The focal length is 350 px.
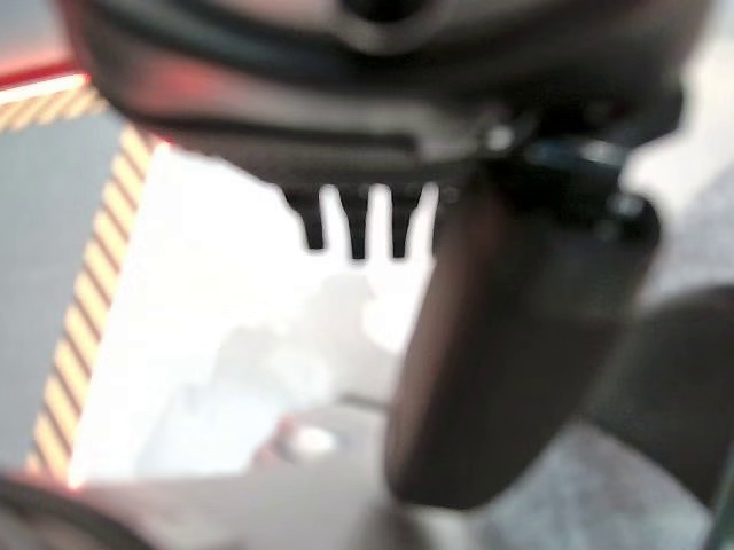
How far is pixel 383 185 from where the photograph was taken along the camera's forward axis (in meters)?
0.07

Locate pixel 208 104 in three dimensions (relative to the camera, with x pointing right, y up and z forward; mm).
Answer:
(-21, 22, 42)

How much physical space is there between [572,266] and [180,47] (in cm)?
5.6

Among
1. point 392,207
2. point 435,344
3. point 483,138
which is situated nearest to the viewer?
point 483,138

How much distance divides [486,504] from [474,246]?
0.08 metres

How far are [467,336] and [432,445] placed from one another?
0.04m

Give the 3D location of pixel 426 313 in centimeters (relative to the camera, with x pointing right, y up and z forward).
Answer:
(1.0, -0.6, 7.9)

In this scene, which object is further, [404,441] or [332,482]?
[332,482]

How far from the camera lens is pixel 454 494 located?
90 mm

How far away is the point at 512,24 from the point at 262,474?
7.62 inches

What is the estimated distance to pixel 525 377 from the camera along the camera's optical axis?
0.210ft

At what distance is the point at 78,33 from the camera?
1.37 inches

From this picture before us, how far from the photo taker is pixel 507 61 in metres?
0.04

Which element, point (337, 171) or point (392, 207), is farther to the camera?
point (392, 207)

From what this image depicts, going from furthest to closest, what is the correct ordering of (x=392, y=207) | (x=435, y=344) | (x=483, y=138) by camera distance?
(x=392, y=207) > (x=435, y=344) > (x=483, y=138)

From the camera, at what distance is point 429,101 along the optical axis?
4.3 cm

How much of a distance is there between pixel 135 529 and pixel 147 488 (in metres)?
0.04

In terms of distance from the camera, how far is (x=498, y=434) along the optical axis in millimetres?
73

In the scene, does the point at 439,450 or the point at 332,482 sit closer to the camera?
the point at 439,450

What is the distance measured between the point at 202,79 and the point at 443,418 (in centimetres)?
7.4

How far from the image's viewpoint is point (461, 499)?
92mm

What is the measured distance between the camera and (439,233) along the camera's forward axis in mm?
77

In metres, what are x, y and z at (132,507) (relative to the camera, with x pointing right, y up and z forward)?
(-0.069, -0.060, 0.095)
